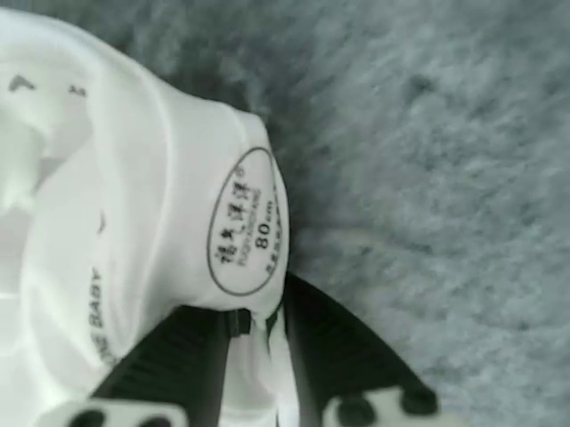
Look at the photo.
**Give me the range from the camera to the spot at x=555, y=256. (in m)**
0.110 metres

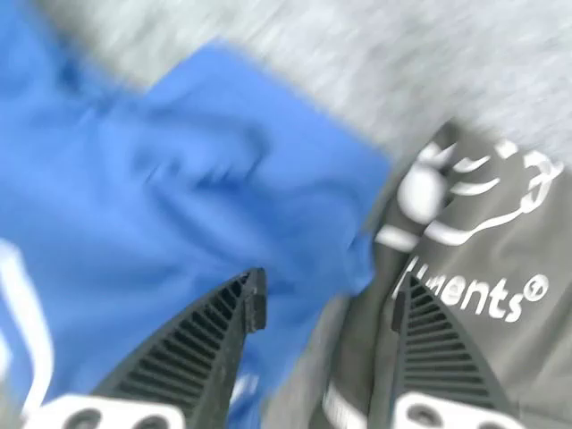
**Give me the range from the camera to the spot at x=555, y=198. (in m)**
0.210 metres

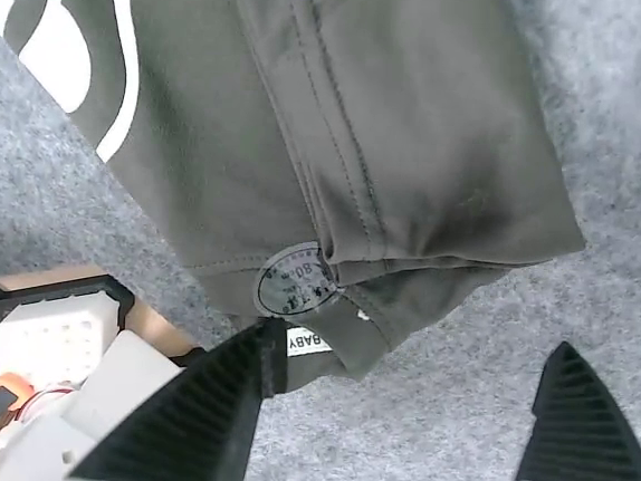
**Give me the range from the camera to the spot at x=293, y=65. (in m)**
0.160 metres

